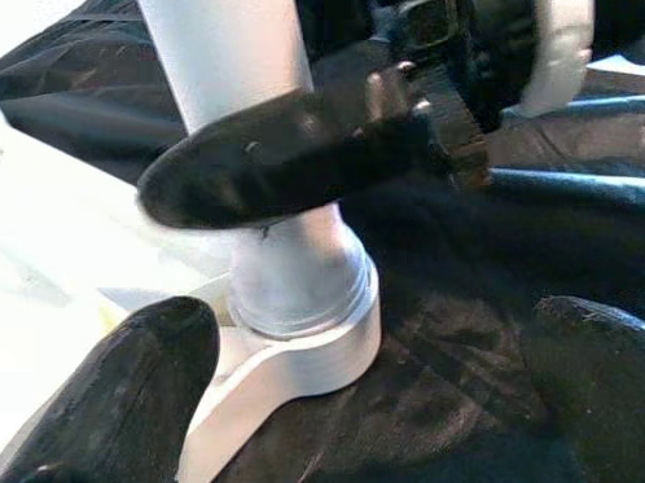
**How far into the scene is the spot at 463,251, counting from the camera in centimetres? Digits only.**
21.2

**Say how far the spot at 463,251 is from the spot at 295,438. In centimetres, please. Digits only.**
9.8

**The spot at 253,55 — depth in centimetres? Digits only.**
12.2

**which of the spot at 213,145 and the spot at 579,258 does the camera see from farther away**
spot at 579,258

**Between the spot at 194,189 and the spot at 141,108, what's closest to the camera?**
spot at 194,189

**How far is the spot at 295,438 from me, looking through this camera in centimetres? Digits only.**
16.9

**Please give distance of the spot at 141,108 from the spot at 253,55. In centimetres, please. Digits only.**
24.0

